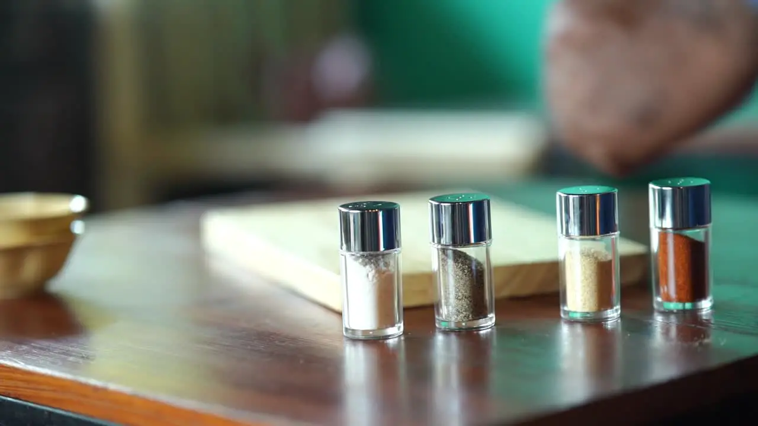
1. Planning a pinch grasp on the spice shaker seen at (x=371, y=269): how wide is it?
3.9 cm.
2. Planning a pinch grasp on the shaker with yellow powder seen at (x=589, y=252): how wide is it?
3.9 cm.
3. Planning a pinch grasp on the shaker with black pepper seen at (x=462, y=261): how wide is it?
3.7 cm.
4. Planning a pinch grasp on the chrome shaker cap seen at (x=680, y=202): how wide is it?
4.1 cm.
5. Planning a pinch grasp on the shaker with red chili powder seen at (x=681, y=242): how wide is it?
4.0 cm.
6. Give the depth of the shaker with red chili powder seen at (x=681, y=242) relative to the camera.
104.5 cm.
